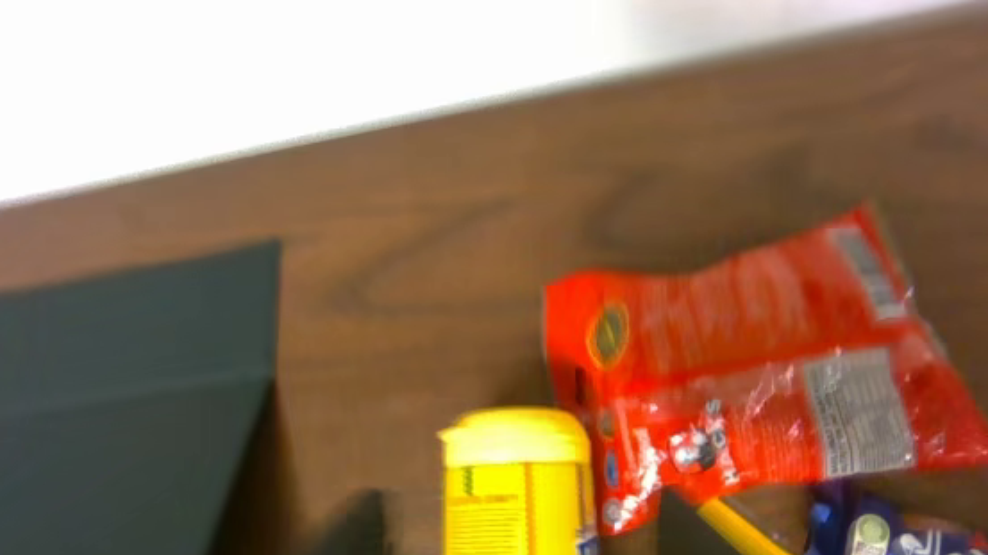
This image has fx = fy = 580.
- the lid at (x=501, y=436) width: 0.8 inches
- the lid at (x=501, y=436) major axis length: 2.1 inches
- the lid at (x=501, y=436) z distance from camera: 8.2 inches
